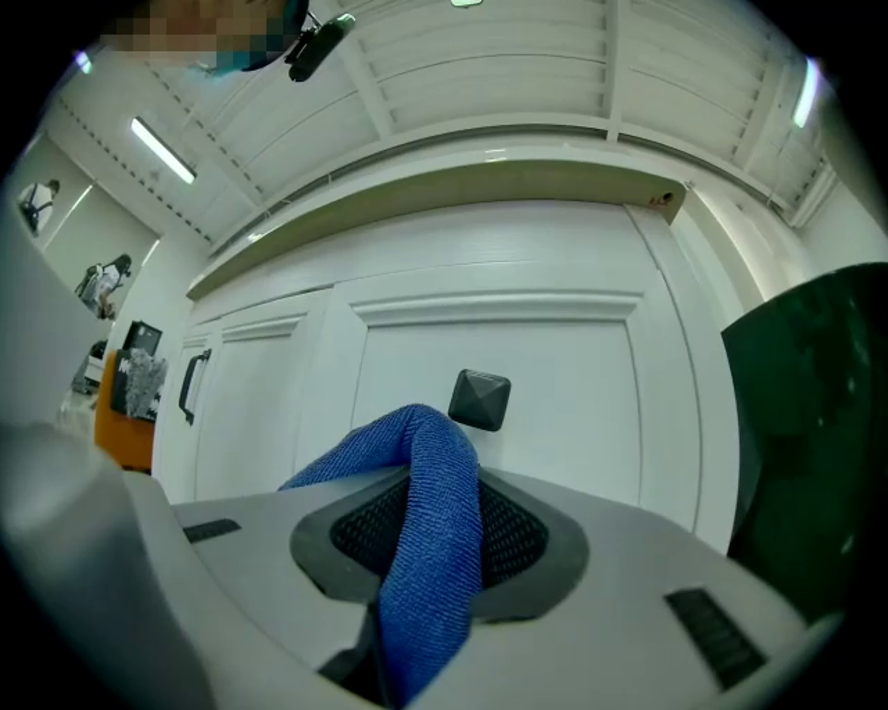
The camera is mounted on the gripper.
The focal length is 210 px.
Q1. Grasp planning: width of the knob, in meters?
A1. 0.029 metres

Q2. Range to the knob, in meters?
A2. 0.105 metres

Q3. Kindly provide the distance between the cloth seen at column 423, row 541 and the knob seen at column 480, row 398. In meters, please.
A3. 0.069 metres

